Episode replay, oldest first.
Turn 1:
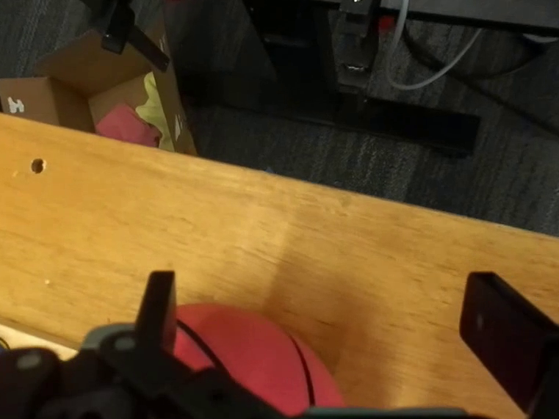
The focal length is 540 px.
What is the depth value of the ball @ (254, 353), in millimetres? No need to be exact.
188
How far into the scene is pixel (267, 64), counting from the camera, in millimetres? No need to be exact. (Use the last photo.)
1162
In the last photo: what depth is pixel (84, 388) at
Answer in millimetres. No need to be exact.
106
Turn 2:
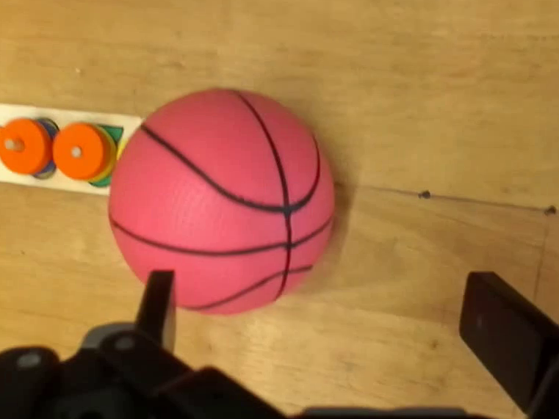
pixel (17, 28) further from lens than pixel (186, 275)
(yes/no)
Yes
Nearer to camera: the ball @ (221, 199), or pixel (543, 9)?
ball @ (221, 199)
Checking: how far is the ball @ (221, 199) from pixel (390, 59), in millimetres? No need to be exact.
152
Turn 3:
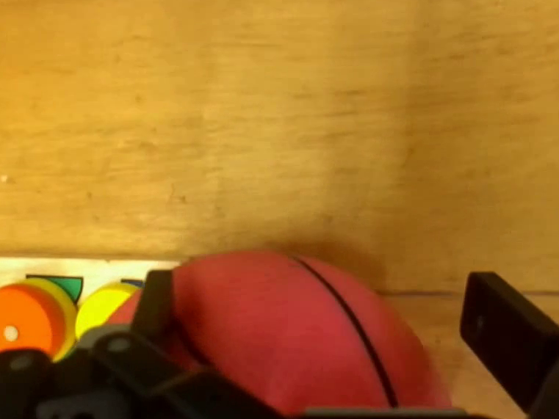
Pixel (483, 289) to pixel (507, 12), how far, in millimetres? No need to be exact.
101
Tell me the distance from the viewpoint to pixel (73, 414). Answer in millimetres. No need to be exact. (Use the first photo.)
106
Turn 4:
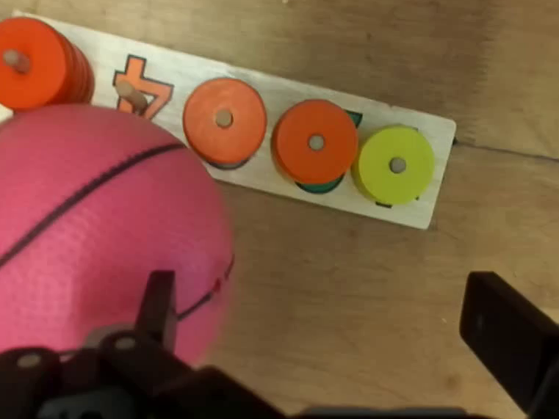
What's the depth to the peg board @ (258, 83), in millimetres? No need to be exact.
254
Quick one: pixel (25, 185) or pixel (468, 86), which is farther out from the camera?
pixel (468, 86)
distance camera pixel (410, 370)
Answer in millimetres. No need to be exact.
288
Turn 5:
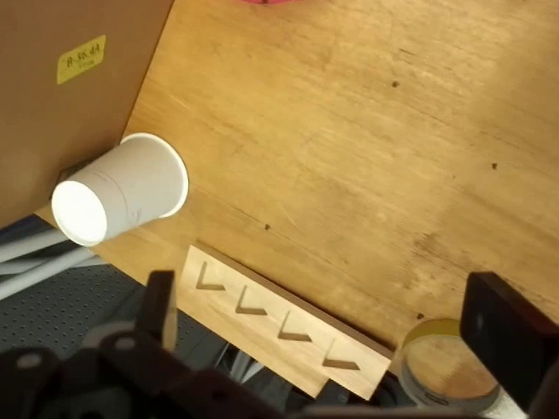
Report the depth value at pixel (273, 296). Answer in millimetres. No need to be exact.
509
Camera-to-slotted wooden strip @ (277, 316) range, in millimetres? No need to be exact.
515
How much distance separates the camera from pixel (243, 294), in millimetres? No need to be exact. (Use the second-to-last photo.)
274
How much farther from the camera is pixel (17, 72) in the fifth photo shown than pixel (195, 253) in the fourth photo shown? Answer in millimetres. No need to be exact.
150
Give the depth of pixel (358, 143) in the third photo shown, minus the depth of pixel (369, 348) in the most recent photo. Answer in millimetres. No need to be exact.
-277
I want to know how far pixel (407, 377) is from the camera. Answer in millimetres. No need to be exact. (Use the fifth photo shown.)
478
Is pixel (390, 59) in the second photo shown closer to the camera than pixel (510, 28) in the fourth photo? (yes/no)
No
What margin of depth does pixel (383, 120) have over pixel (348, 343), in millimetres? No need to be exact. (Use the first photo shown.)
839
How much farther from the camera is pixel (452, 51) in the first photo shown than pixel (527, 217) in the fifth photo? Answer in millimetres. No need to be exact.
718
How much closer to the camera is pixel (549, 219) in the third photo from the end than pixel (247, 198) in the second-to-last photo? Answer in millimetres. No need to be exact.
70
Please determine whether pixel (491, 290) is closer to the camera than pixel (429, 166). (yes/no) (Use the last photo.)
Yes
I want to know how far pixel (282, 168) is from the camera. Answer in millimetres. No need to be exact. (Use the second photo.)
262
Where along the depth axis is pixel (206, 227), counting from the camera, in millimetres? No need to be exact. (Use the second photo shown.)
252
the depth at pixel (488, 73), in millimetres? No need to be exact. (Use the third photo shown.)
199
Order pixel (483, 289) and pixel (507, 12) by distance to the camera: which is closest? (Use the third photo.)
pixel (483, 289)
